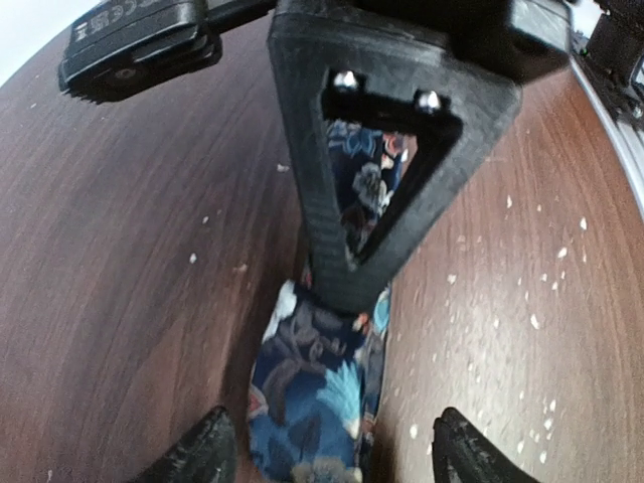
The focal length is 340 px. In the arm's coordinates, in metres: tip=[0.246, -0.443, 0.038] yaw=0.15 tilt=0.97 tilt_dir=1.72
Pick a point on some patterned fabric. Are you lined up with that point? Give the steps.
Patterned fabric: at (316, 384)
Spot straight below the gripper: (334, 427)
Error right in the picture ≈ -0.005 m
Error up in the picture ≈ 0.012 m
Picture right, in the arm's axes = (cos(yaw), sin(yaw)) = (cos(0.15), sin(0.15)) = (0.989, 0.149)
Picture up, in the arm's axes = (-sin(yaw), cos(yaw)) = (-0.149, 0.989)
Move = error right × picture right + error up × picture up = -0.005 × (0.989, 0.149) + 0.012 × (-0.149, 0.989) = (-0.007, 0.011) m
New position = tip + move = (0.246, -0.443) + (-0.007, 0.011) = (0.239, -0.432) m
Distance to move = √((-0.007)² + 0.011²) = 0.013 m
Lined up (within 0.02 m)? 0.013 < 0.02, so yes
